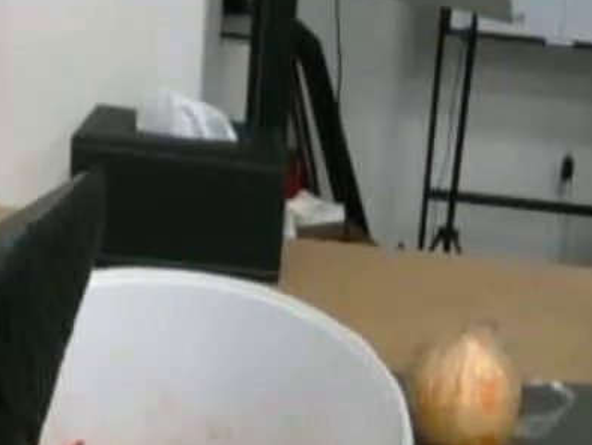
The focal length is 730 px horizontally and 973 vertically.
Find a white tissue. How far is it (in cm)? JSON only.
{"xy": [169, 115], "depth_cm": 72.3}
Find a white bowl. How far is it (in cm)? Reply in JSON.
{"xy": [208, 370], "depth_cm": 43.8}
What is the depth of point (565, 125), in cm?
324.0
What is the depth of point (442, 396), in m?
0.492
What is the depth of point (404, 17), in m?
3.034
